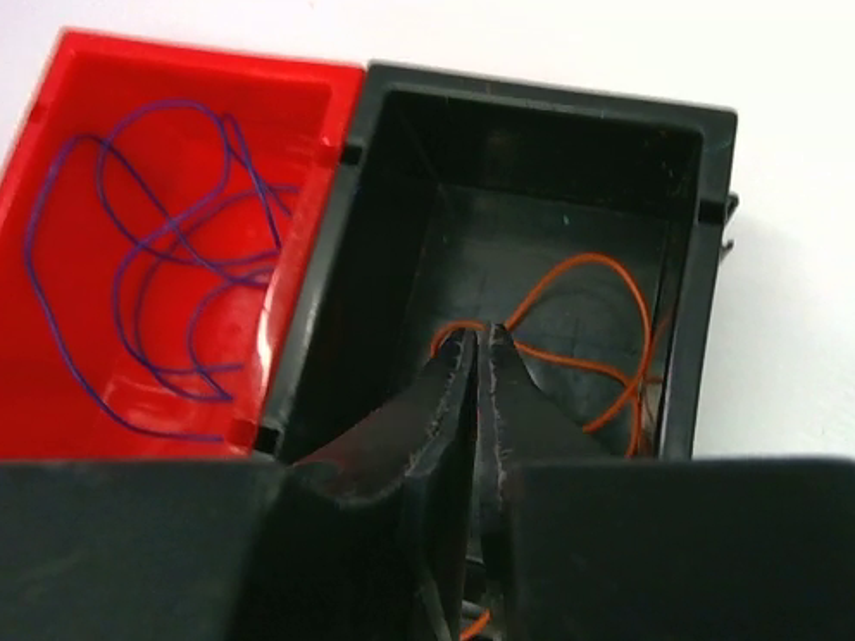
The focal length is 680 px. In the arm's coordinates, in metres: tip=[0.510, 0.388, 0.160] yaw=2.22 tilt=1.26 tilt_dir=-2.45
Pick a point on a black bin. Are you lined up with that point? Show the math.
Black bin: pixel (535, 99)
Spot straight below the gripper: (531, 421)
Gap right in the picture ≈ 0.011 m
Gap up in the picture ≈ 0.086 m
Picture right, in the arm's axes = (cos(yaw), sin(yaw)) = (cos(2.22), sin(2.22)) = (-0.605, 0.797)
Picture up, in the arm's axes = (-sin(yaw), cos(yaw)) = (-0.797, -0.605)
Move = gap right · picture right + gap up · picture up = 0.011 · (-0.605, 0.797) + 0.086 · (-0.797, -0.605) = (-0.075, -0.043) m
Goal = tip + move = (0.510, 0.388) + (-0.075, -0.043) = (0.435, 0.345) m
Distance to move = √((-0.075)² + (-0.043)²) = 0.086 m
Lined up (within 0.02 m)? 0.086 ≥ 0.02, so no
